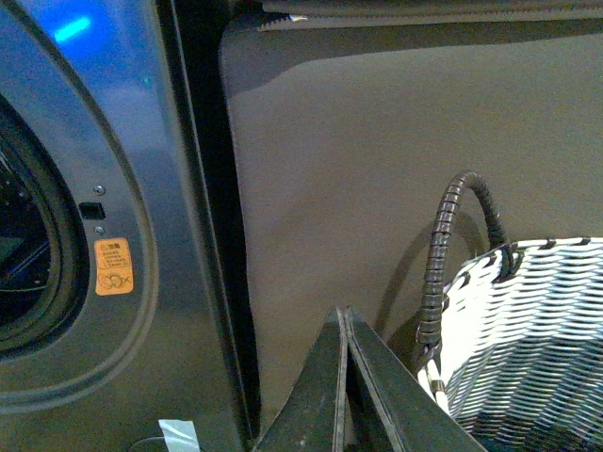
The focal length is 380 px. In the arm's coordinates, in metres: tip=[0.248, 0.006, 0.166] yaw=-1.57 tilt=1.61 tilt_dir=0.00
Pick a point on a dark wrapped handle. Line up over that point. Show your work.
Dark wrapped handle: at (443, 246)
Where the gripper would land: (331, 314)
Error right in the image ≈ 0.065 m
Error up in the image ≈ 0.093 m
Image right, in the arm's axes = (cos(yaw), sin(yaw)) = (cos(-1.57), sin(-1.57)) = (0.001, -1.000)
Image up, in the arm's axes = (-sin(yaw), cos(yaw)) = (1.000, 0.001)
Move = error right × image right + error up × image up = 0.065 × (0.001, -1.000) + 0.093 × (1.000, 0.001) = (0.093, -0.065) m
Target = tip + move = (0.248, 0.006) + (0.093, -0.065) = (0.341, -0.059) m
Length of the move = √(0.093² + (-0.065)²) = 0.113 m
Already lined up (within 0.02 m)? 0.113 ≥ 0.02, so no
